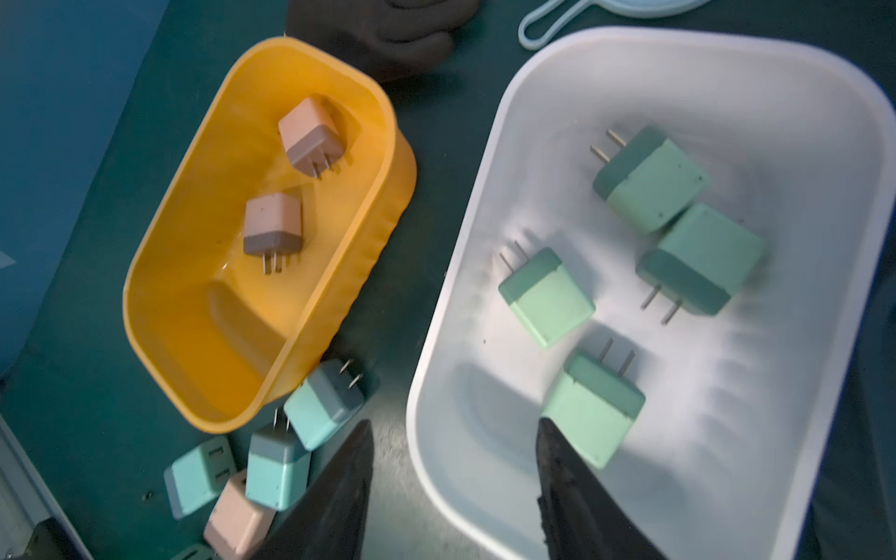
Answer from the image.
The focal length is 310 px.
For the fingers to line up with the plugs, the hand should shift 55 mm right.
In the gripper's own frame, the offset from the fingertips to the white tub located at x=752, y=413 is 142 mm right, 39 mm down and 46 mm forward.
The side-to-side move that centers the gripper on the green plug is 77 mm right.
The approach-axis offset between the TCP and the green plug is 62 mm.
